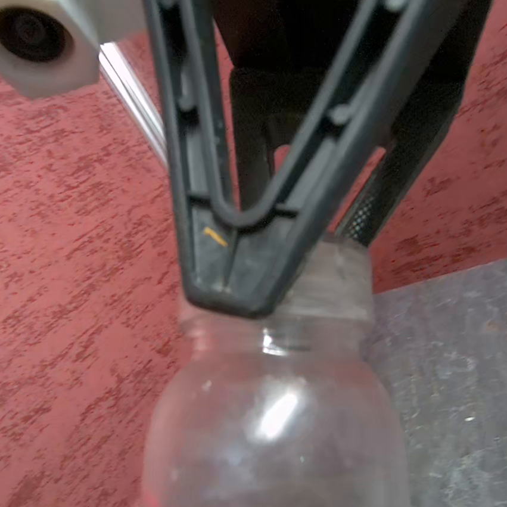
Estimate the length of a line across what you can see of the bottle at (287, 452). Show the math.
Actual span ≈ 4.6 cm
Edges: (145, 452), (404, 452)
Span in the image = 404 − 145 = 259 px
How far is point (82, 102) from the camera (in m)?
0.666
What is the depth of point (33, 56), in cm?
11.9
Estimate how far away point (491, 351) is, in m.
0.429
